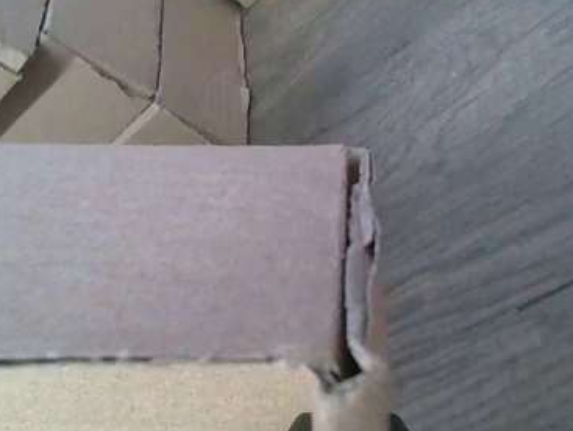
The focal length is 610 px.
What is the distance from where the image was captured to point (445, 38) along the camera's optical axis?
0.285 m

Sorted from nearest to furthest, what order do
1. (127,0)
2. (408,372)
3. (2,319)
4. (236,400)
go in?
(2,319) < (236,400) < (408,372) < (127,0)

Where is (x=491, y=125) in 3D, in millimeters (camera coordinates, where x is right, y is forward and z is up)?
(84, 244, 37)

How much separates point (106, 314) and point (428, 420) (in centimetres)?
17.5

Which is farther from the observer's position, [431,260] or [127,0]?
[127,0]

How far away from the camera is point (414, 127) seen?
10.84 inches

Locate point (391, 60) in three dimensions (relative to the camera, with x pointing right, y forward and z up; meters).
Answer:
(0.053, 0.308, 0.079)

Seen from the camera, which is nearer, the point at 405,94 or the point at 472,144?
the point at 472,144

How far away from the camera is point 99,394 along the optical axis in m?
0.109

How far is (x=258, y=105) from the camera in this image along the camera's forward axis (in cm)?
38.1

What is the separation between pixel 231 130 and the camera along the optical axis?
364mm

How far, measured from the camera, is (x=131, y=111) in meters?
0.335

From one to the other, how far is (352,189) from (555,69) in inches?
7.47

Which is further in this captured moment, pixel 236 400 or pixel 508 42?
pixel 508 42

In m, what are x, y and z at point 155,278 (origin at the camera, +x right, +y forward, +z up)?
(-0.014, 0.065, -0.007)

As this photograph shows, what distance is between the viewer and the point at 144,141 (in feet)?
1.138

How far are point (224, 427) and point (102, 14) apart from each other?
0.935ft

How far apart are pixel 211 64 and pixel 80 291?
1.106 feet

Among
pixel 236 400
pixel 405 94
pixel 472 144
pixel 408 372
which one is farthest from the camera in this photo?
pixel 405 94

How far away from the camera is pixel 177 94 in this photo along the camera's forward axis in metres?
0.346

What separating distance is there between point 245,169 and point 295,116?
0.269 meters

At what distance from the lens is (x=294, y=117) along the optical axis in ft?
1.142

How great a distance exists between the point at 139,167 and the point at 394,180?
0.197 m
